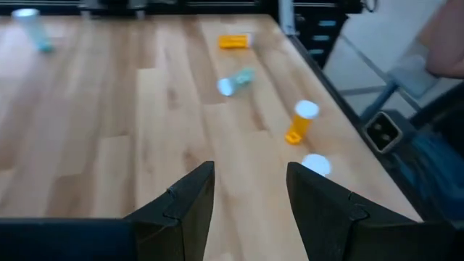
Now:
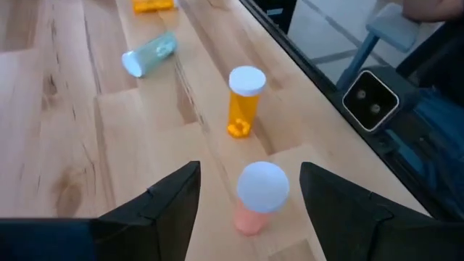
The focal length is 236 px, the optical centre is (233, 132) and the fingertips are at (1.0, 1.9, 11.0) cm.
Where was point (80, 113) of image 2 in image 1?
[192, 115]
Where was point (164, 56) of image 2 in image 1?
[243, 84]
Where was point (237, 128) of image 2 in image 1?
[292, 138]
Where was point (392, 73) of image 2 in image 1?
[401, 116]
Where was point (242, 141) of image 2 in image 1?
[294, 146]
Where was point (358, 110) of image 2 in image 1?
[374, 137]
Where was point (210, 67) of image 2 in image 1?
[273, 94]
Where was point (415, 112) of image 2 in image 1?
[412, 144]
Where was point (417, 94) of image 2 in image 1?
[415, 133]
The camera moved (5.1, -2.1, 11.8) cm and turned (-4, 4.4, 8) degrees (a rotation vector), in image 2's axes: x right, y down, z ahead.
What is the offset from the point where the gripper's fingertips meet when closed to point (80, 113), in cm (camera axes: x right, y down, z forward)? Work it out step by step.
In image 1: (192, 115)
Lens distortion: small
Corrected for the turn = (192, 115) rotated by (4, -4.4, -8) degrees = (170, 105)
Disparity in x = 170 − 80 = 90 px
Pixels from centre = 170 − 233 = -63 px
Depth = (focal length × move right − pixels from centre × move ahead) / disparity = (236 × 5.1 − (-63) × 11.8) / 90 = (1203.6 − (-743.4)) / 90 = 1947 / 90 = 21.6 cm
Right of the camera ≈ -14.2 cm
Down from the camera ≈ -1.8 cm
From the fingertips = (right, down, depth) − fingertips = (-14.2, -1.8, 21.6) − (1.0, 1.9, 11.0) = (-15.2, -3.7, 10.6) cm
Is that point where the fingertips would close? no
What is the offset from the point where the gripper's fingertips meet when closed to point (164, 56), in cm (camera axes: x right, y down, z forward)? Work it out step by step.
In image 1: (243, 84)
Lens distortion: small
Corrected for the turn = (243, 84) rotated by (4, -4.4, -8) degrees = (217, 67)
Disparity in x = 217 − 164 = 53 px
Pixels from centre = 217 − 233 = -16 px
Depth = (focal length × move right − pixels from centre × move ahead) / disparity = (236 × 5.1 − (-16) × 11.8) / 53 = (1203.6 − (-188.8)) / 53 = 1392.4 / 53 = 26.3 cm
Right of the camera = (x − centre x) × depth / focal length = (164 − 233) × 26.3 / 236 = -7.7 cm
Down from the camera = (y − centre y) × depth / focal length = (56 − 132) × 26.3 / 236 = -8.5 cm
From the fingertips = (right, down, depth) − fingertips = (-7.7, -8.5, 26.3) − (1.0, 1.9, 11.0) = (-8.7, -10.4, 15.3) cm
Is that point where the fingertips would close? no
